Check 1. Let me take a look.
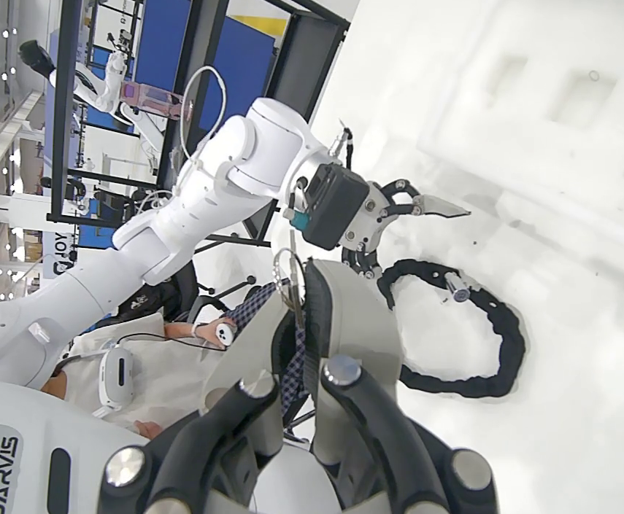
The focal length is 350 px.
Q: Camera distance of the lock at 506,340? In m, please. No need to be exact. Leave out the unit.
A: 0.37
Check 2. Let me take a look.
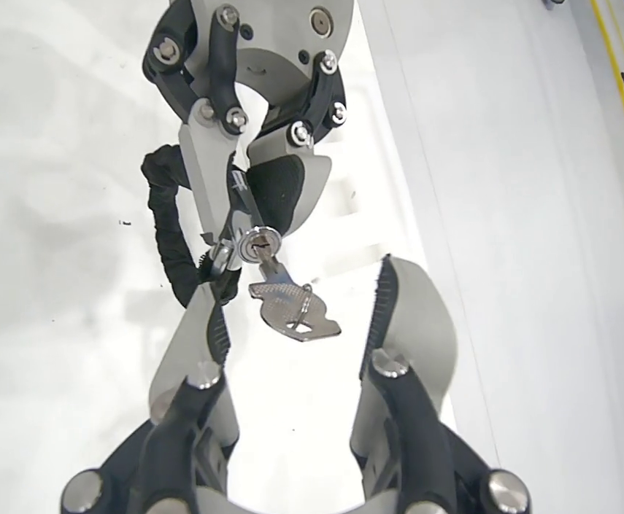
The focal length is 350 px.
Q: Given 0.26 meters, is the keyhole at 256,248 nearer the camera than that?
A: Yes
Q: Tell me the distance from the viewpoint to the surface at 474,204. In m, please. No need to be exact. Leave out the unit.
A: 1.46
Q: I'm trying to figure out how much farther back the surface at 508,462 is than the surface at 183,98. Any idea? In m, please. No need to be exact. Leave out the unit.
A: 1.22
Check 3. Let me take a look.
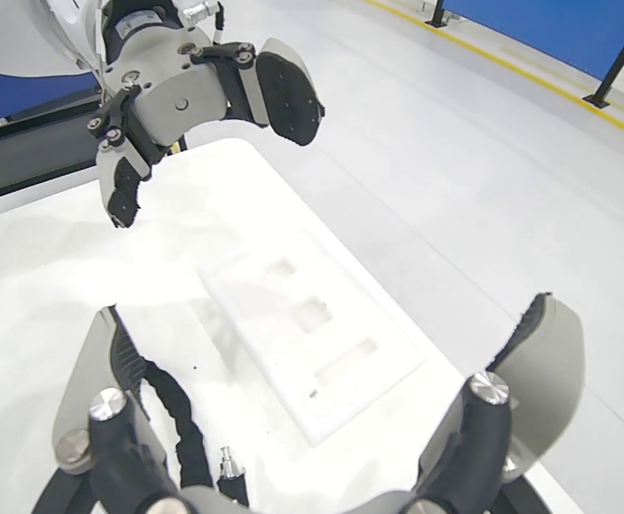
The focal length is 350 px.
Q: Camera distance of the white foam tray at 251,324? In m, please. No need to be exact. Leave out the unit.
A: 0.48
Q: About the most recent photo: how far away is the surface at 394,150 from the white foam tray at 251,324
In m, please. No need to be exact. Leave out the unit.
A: 1.59
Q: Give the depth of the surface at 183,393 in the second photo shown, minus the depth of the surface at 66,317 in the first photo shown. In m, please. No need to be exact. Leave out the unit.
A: -0.40
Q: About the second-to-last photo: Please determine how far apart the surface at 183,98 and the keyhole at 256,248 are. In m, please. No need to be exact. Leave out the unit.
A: 0.06
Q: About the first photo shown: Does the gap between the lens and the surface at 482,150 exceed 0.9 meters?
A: No
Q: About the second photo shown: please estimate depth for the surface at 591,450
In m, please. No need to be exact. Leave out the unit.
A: 1.59
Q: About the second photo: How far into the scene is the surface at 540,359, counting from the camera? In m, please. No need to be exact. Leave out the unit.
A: 1.50
